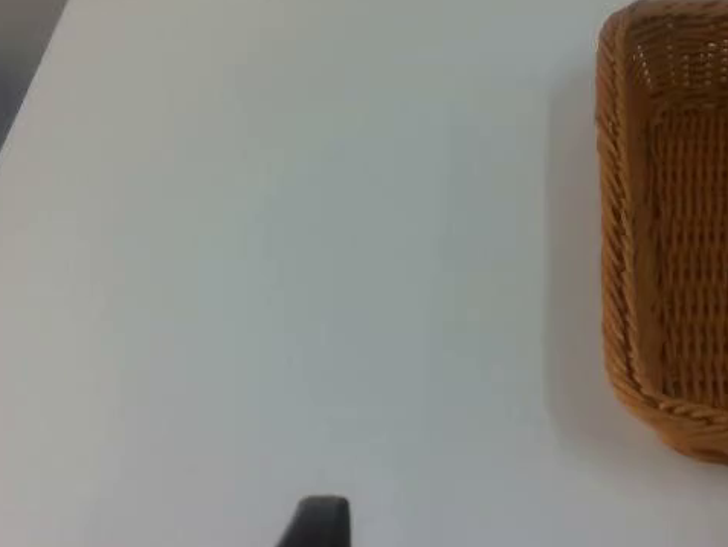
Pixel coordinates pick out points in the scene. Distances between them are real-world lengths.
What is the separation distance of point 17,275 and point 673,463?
1.217 feet

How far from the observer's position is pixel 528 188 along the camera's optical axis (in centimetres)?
55.5

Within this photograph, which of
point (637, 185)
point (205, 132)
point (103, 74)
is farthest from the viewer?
point (103, 74)

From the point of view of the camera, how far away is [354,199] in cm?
56.2

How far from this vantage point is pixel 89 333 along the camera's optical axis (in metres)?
0.512

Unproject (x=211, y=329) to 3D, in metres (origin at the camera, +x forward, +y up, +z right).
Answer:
(0.506, -0.030, -0.082)

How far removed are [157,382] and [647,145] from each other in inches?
12.16

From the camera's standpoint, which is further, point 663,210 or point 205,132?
point 205,132

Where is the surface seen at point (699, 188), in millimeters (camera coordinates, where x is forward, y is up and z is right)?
(525, 47, 188)

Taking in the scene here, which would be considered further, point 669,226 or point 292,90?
point 292,90

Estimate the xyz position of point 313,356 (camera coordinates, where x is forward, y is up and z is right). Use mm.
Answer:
(488, -44, -26)

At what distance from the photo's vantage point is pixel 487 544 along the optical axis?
41.2cm

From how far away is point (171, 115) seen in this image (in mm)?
629

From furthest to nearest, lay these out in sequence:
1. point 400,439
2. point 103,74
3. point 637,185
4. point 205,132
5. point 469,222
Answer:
1. point 103,74
2. point 205,132
3. point 469,222
4. point 637,185
5. point 400,439

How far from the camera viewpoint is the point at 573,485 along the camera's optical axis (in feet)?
1.401

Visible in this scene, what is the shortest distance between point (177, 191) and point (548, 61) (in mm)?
260

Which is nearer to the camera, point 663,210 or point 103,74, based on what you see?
point 663,210

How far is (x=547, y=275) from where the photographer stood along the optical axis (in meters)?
0.510

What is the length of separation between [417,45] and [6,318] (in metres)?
0.326

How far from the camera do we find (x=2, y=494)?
45.2 cm

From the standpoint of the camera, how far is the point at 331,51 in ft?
2.164

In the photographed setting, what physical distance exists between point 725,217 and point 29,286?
0.390 m

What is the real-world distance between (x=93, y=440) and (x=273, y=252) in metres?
0.145
